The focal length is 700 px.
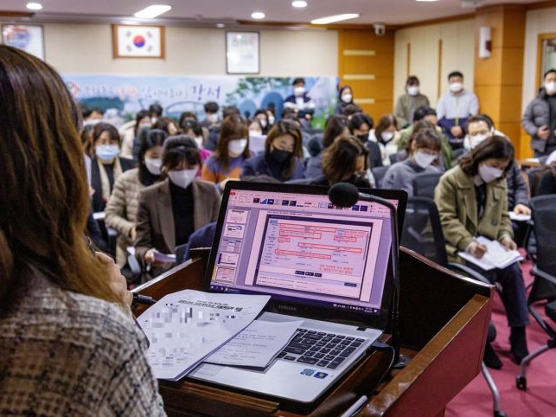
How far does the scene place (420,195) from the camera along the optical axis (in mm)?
4521

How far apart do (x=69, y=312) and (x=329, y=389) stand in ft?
1.82

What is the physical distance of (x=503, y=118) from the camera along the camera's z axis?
35.3ft

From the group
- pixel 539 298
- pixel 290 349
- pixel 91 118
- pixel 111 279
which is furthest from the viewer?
pixel 91 118

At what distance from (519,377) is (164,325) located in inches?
105

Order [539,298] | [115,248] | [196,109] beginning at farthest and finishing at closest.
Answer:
[196,109] → [115,248] → [539,298]

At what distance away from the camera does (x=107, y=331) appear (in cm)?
87

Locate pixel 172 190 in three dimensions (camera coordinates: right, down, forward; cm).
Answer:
(-61, -10, 401)

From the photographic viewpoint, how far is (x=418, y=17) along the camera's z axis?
40.1ft

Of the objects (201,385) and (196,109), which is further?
(196,109)

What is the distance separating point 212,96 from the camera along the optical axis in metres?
12.1

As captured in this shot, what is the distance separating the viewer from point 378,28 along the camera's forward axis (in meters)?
13.3

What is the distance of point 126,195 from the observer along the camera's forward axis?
4.53m

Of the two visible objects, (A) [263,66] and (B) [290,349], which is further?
(A) [263,66]

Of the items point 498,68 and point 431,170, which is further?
point 498,68

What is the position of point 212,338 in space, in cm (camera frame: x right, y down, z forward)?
(-14, 27, 144)

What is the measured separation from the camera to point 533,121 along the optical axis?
30.1ft

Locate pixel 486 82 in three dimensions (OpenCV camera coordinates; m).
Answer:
(3.29, -1.99, 10.98)

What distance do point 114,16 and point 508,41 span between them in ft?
20.4

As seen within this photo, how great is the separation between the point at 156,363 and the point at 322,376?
330mm

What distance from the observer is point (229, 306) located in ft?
5.18

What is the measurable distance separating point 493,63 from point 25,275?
1079cm

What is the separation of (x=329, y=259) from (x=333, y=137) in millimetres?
4713
